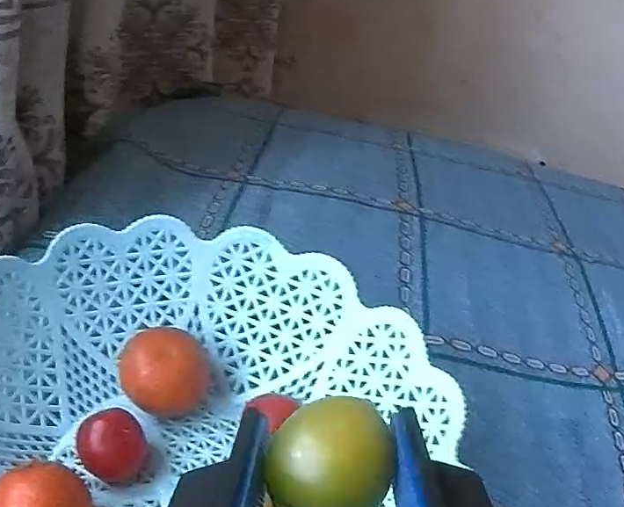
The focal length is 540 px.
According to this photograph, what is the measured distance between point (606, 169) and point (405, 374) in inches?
44.84

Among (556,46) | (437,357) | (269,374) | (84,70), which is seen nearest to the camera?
(269,374)

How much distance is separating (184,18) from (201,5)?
0.024m

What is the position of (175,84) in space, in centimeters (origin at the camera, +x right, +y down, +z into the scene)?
(-14.7, -18.2, 55.2)

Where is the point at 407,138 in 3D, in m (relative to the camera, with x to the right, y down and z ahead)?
(0.094, -0.115, 0.525)

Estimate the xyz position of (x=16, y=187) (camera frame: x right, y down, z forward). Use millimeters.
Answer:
(-158, -37, 259)

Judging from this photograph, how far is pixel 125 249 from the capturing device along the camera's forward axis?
0.795 feet

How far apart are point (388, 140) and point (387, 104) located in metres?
0.669

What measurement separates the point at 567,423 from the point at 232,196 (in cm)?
25.6

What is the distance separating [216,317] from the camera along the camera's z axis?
252 millimetres

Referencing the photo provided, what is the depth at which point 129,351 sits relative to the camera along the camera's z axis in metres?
0.214

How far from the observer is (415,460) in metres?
0.094

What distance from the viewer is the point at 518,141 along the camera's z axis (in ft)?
3.705

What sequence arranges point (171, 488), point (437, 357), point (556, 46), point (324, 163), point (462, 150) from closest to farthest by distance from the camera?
point (171, 488)
point (437, 357)
point (324, 163)
point (462, 150)
point (556, 46)

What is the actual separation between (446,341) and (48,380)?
20.4cm

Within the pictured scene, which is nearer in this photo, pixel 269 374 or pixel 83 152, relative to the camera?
pixel 269 374

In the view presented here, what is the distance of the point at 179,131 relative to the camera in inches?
17.00

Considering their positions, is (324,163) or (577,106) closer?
(324,163)

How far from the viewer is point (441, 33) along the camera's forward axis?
3.397 feet

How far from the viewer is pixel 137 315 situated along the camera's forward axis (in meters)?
0.245

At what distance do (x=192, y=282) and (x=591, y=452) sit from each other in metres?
0.222

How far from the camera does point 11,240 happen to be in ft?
0.888

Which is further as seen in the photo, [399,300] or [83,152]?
[83,152]
